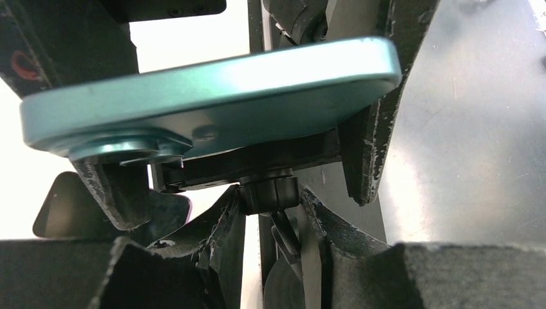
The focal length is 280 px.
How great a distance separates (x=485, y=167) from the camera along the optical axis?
1.268ft

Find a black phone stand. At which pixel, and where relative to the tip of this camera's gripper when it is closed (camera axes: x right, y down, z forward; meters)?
(267, 193), offset (-0.002, -0.003, -0.033)

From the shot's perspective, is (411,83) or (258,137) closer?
(258,137)

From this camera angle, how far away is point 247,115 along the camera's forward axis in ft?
0.203

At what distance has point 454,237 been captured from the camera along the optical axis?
1.137 feet

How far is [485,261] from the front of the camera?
3.2 centimetres

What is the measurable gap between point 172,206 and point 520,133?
50.1 cm

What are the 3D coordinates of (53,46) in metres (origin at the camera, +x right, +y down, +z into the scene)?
(-0.053, -0.026, 0.066)

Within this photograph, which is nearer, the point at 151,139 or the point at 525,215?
the point at 151,139

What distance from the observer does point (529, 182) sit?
1.270 ft

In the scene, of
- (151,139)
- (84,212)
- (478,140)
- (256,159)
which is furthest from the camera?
(478,140)

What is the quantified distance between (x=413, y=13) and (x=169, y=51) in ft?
1.232

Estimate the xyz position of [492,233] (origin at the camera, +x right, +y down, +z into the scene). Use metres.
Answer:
(0.277, 0.098, 0.355)

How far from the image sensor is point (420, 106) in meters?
0.407

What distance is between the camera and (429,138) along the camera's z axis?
391 mm

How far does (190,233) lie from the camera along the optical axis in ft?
0.272

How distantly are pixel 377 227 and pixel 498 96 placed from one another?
30.7 centimetres

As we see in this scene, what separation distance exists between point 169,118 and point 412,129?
1.313 feet
